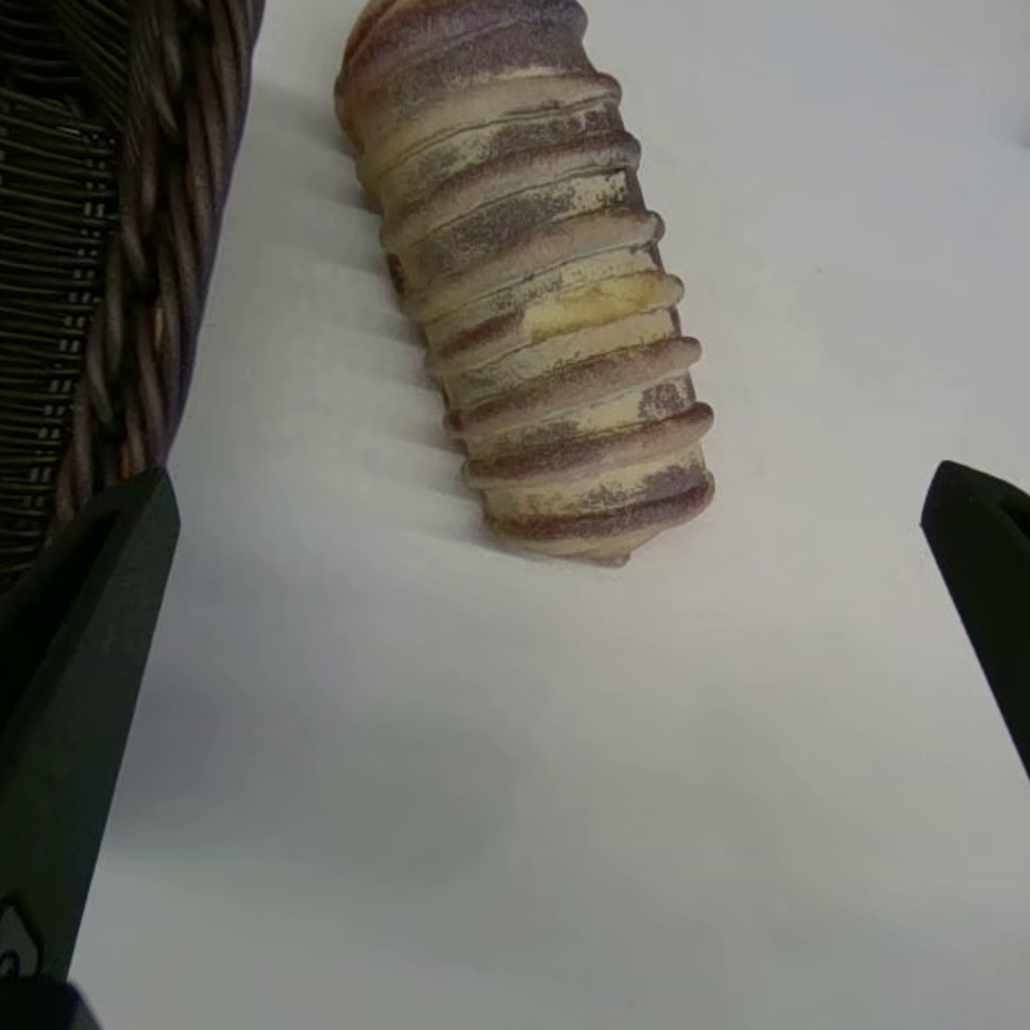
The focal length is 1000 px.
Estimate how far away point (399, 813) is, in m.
0.271
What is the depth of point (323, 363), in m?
0.270
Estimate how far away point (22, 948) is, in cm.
7.6
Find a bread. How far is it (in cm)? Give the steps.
Location: (479, 104)
Edges: (400, 303), (658, 217)
Size in pixels = sqrt((658 - 400)^2 + (303 - 217)^2) = 272 px
True size ≈ 6.7 cm
Depth = focal length * true size / size in pixels = 1000 * 6.7 / 272 = 24.6 cm
